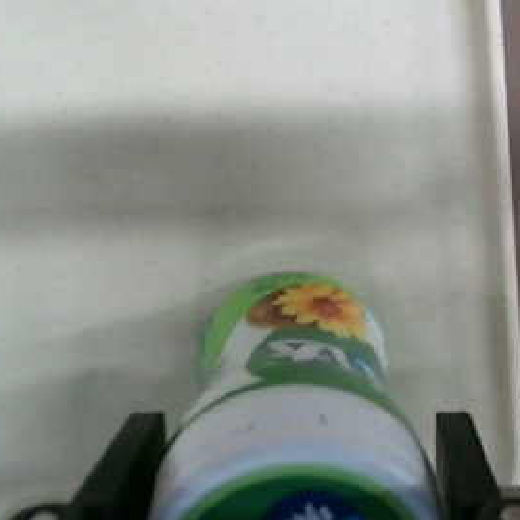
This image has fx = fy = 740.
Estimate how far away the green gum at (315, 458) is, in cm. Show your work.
Real size ≈ 4.6 cm
Endpoints: (164, 458), (426, 458)
Size in the image = 426 - 164 = 262 px
Distance from the camera = focal length · real size / size in the image = 740 · 4.6 / 262 = 13.0 cm
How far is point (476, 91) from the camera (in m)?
0.188
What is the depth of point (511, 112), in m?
0.193
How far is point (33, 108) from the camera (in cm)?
18.2
